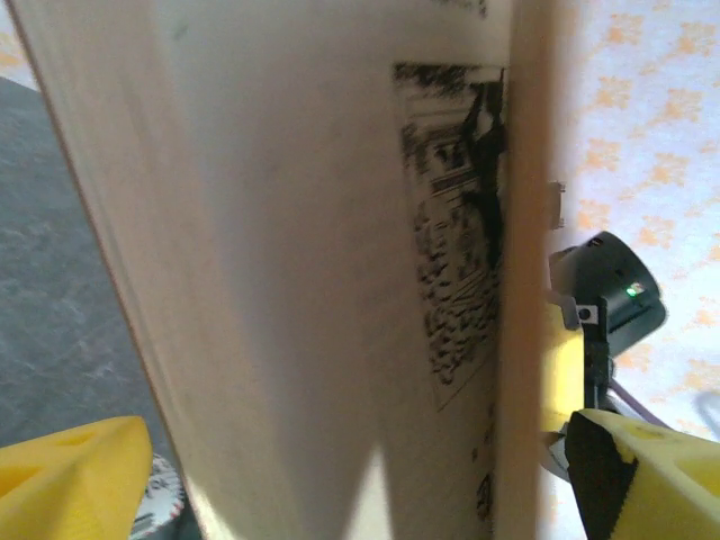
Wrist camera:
The depth at the spot at (x=603, y=39) is 67.5 cm.
By my estimate, the spot at (x=54, y=349) is 37.2 cm from the camera.
Seen from the camera, the spot at (x=591, y=174) lies at a depth of 68.9 cm.
Seen from the camera, the spot at (x=642, y=394) lies at a depth of 69.4 cm.
